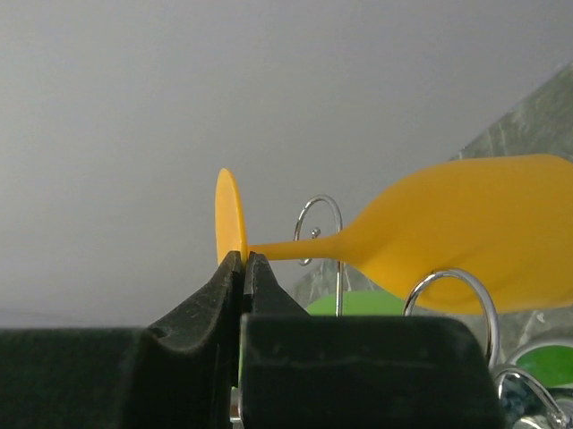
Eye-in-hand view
camera depth of the point at column 6, row 53 (cm): 39.9
viewer distance to the point at column 124, row 196 (cm): 58.7
the point at column 560, row 207 z-depth (cm): 17.7
Distance (the point at column 81, row 69, the point at column 6, row 53) (cm): 7.7
Euclidean the point at column 560, row 207–the point at column 456, row 287 (cm): 5.8
the point at column 141, row 161 observed depth (cm): 53.6
the point at column 81, row 69 distance to camera (cm): 42.2
